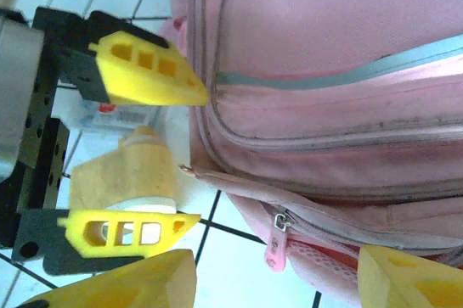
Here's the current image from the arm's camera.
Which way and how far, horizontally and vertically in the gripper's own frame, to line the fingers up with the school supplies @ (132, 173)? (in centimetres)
left by 10.7 centimetres, then down by 6.6 centimetres
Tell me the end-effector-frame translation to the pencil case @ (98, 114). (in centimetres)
left by 17.9 centimetres, then down by 5.8 centimetres, then forward by 25.7 centimetres
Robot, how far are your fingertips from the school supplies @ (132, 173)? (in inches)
7.8 inches
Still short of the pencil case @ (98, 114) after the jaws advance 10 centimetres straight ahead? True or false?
true
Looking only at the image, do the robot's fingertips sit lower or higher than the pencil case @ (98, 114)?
lower
